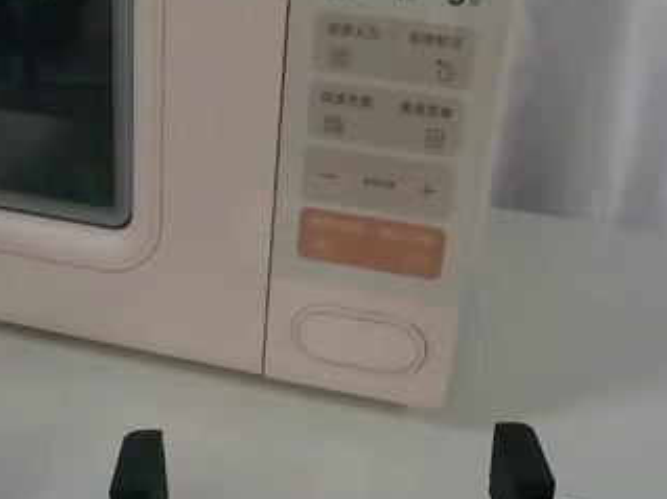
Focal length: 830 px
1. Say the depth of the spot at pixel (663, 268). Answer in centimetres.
54.1 cm
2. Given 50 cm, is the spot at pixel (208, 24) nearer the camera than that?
yep
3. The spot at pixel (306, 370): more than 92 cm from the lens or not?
nope
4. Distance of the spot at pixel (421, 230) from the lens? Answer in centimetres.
33.0 cm
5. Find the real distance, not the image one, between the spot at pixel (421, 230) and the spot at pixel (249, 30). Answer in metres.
0.103 m
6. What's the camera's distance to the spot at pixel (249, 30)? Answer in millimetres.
306 mm
